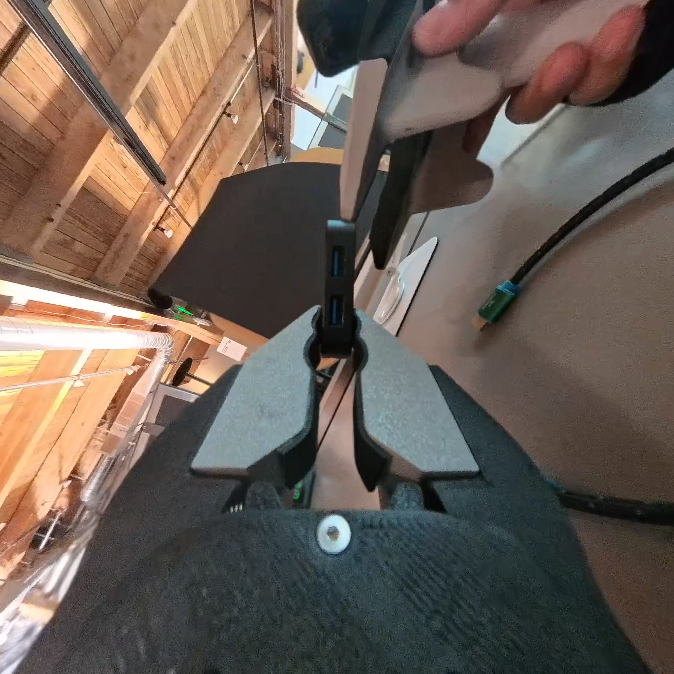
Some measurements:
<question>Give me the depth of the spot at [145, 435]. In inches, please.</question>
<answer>29.4 in</answer>
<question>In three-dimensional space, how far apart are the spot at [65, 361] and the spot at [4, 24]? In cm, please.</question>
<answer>307.9 cm</answer>
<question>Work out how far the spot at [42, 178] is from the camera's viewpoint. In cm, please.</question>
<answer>245.6 cm</answer>
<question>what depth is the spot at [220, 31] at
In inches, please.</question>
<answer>146.6 in</answer>
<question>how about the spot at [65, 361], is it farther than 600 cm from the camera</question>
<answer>no</answer>
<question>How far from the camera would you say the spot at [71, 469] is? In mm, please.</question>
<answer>4584 mm</answer>
